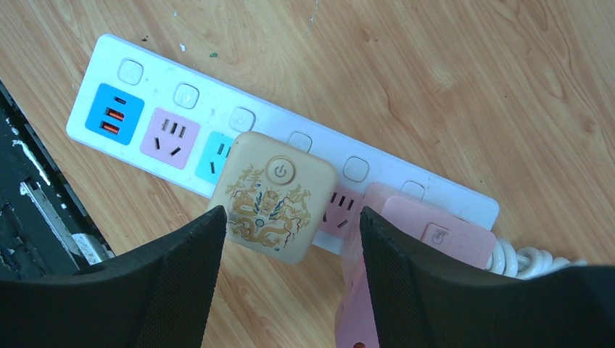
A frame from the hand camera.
**Question:** Could you estimate how far the pink adapter is from the camera? A rough figure will do. Answer in a sentence.
**Answer:** It's 15 cm away.

**Question:** Is the beige cube plug's width bigger than 3 cm?
**Answer:** yes

**Question:** Give me the range from the camera to the white power strip. A rough figure will do. Tell me briefly.
**Answer:** 21 cm from the camera.

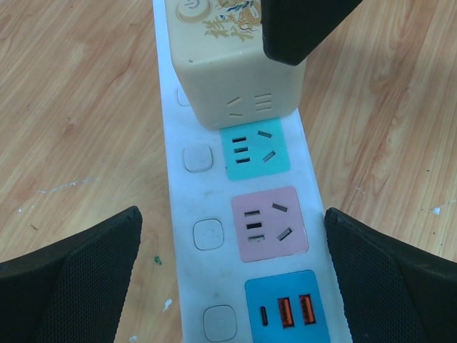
**Question:** Could you estimate how far the long white power strip is from the camera? A rough figure will do. Answer in a sentence.
**Answer:** It's 14 cm away.

**Question:** Is the socket at 266,211's width bigger than 2 cm?
**Answer:** yes

**Question:** Give me the range from the camera to the beige plug. A rough figure will do. Tell me briefly.
**Answer:** 14 cm from the camera.

